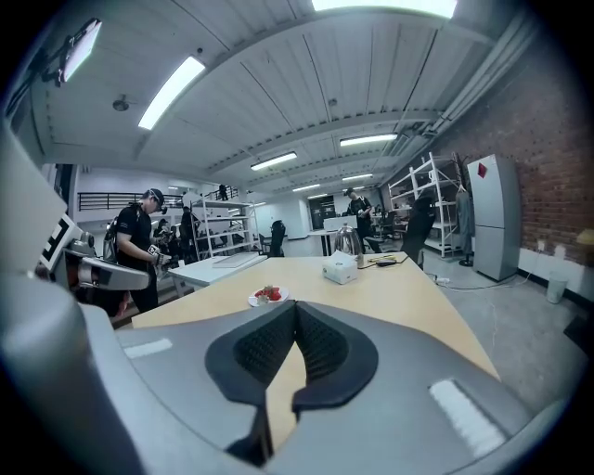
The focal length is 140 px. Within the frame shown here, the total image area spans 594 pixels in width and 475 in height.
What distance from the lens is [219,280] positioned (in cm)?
76.0

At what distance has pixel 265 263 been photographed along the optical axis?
98.4 centimetres

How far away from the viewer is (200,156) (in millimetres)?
2577

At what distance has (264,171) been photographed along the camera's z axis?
13.927ft

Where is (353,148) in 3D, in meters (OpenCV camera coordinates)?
(1.544, -2.338, 3.442)

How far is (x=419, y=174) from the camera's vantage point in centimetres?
278.6

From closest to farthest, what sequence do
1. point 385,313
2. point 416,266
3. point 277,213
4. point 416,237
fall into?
point 385,313 < point 416,266 < point 416,237 < point 277,213

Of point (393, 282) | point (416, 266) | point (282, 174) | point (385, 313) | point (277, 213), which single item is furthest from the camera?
point (277, 213)

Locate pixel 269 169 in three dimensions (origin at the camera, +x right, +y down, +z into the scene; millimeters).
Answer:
(-902, -1995, 4173)

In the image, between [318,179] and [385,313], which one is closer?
[385,313]

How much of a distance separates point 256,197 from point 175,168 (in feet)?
10.13

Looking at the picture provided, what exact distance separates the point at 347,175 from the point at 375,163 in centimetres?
106.1

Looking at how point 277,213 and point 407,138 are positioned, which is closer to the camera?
point 407,138

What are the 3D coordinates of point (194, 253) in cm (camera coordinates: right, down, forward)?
(-267.3, 55.9, 311.0)

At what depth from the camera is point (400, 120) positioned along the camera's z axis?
1807 millimetres

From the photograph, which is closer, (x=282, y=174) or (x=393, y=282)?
(x=393, y=282)

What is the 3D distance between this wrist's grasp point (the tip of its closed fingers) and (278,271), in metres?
0.72

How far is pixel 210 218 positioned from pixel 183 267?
2065 mm

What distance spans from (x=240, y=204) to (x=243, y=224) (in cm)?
83.4

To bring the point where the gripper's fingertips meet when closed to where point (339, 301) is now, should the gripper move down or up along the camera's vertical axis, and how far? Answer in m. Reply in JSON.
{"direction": "down", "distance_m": 0.168}

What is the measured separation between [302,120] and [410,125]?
2.47 m

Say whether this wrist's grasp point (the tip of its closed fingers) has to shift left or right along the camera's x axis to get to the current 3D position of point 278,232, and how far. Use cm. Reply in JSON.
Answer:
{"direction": "left", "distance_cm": 33.9}

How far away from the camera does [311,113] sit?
1.99 metres

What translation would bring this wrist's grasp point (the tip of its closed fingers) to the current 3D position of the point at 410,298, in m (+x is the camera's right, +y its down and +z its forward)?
(0.341, 0.143, 0.219)

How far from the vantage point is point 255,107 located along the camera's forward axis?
1659mm

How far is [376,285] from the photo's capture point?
0.45 meters

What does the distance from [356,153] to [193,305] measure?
480.5 cm
